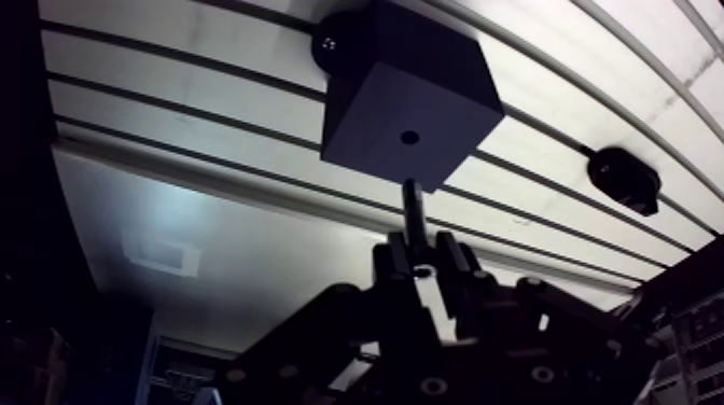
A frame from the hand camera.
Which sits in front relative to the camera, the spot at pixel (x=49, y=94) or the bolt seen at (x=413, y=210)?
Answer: the bolt seen at (x=413, y=210)
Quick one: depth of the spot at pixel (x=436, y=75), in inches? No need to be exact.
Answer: approx. 7 in
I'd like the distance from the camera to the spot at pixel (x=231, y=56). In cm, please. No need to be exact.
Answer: approx. 25 cm
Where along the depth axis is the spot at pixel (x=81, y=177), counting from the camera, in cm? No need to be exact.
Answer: approx. 34 cm
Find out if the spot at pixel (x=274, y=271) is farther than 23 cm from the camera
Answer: yes
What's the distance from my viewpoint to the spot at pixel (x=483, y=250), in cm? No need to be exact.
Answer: approx. 45 cm
